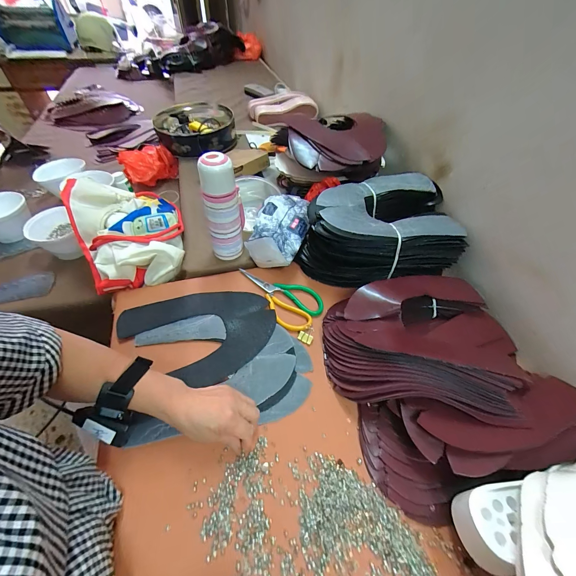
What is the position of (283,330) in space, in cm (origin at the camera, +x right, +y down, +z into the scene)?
(-0.9, 7.7, 49.4)

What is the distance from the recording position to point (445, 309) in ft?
1.65

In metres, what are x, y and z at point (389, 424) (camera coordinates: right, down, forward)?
(0.149, 0.200, 0.403)

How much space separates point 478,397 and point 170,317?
1.685ft

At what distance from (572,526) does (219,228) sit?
60.0 centimetres

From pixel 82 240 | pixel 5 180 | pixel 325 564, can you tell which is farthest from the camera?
pixel 5 180

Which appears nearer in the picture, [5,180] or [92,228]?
[92,228]

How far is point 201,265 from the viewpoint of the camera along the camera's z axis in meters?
0.59

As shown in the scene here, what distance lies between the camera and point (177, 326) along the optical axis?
1.637ft

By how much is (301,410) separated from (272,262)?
28.5 cm

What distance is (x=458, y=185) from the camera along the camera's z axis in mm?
549

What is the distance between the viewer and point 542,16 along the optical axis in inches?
15.25

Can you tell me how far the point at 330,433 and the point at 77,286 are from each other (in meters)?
0.63

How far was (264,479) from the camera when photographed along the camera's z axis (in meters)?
0.37

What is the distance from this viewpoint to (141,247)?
55.1 centimetres

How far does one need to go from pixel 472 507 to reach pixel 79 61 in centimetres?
243.5

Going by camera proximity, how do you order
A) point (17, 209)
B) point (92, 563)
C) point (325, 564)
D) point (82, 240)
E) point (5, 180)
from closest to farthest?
point (92, 563), point (325, 564), point (82, 240), point (17, 209), point (5, 180)

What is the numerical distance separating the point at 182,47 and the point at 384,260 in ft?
4.62

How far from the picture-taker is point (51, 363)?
0.29 meters

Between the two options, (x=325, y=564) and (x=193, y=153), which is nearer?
(x=325, y=564)

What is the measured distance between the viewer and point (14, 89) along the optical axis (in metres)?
1.55

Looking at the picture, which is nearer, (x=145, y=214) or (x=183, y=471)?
(x=183, y=471)

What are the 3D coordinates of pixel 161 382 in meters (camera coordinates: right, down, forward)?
(-0.168, 0.126, 0.363)
